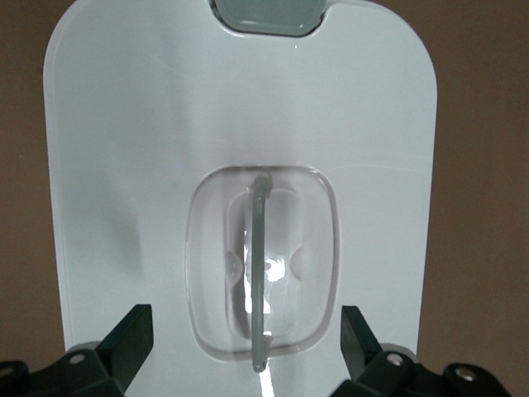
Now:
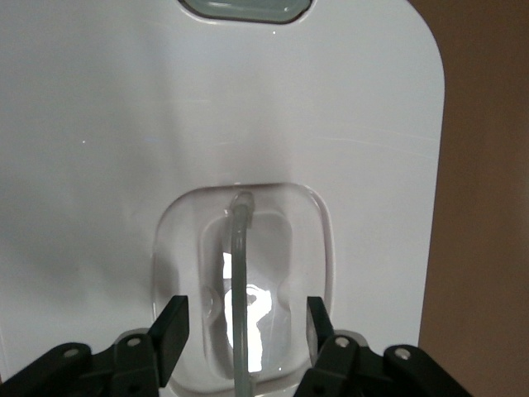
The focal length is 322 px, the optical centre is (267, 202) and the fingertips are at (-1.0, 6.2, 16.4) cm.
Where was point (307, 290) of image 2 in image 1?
[317, 264]
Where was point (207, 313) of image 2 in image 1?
[230, 275]
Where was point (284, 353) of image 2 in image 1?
[295, 319]
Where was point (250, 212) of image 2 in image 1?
[269, 191]
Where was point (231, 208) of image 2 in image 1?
[252, 187]
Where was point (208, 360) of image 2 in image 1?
[229, 319]
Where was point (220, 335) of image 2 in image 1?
[240, 296]
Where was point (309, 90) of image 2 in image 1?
[320, 93]
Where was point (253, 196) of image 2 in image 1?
[271, 176]
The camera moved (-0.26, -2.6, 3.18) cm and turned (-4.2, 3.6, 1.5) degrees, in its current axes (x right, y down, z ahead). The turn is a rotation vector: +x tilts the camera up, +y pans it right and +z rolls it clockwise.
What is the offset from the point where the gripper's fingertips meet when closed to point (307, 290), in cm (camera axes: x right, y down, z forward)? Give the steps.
Same point in image 1: (317, 264)
Lens distortion: small
Without the rotation = (317, 264) rotated by (4.2, -3.6, -1.5) degrees = (297, 238)
Parallax in y = 238 - 290 = -52 px
Pixels from centre = 238 - 202 = 36 px
Depth = (focal length · move down - pixels from centre · move ahead) / parallax = (322 · (-2.6) - 36 · 3.18) / (-52) = (-837.2 - 114.48) / (-52) = -951.68 / (-52) = 18.3 cm
Right of the camera = (x - centre x) · depth / focal length = (307 - 267) · 18.3 / 322 = 2.3 cm
Down from the camera = (y - centre y) · depth / focal length = (290 - 202) · 18.3 / 322 = 5.0 cm
Offset = (right, down, depth) - fingertips = (2.3, 5.0, 18.3) - (-1.0, 6.2, 16.4) = (3.3, -1.2, 1.9) cm
Between the fingers? no
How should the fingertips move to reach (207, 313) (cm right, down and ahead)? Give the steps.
Same point in image 1: (230, 275)
Lens distortion: small
Without the rotation = (230, 275) rotated by (4.2, -3.6, -1.5) degrees = (212, 252)
Parallax in y = 252 - 313 = -61 px
Pixels from centre = 252 - 202 = 50 px
Depth = (focal length · move down - pixels from centre · move ahead) / parallax = (322 · (-2.6) - 50 · 3.18) / (-61) = (-837.2 - 159) / (-61) = -996.2 / (-61) = 16.3 cm
Right of the camera = (x - centre x) · depth / focal length = (207 - 267) · 16.3 / 322 = -3.0 cm
Down from the camera = (y - centre y) · depth / focal length = (313 - 202) · 16.3 / 322 = 5.6 cm
Offset = (right, down, depth) - fingertips = (-3.0, 5.6, 16.3) - (-1.0, 6.2, 16.4) = (-2.0, -0.6, -0.1) cm
Between the fingers? maybe
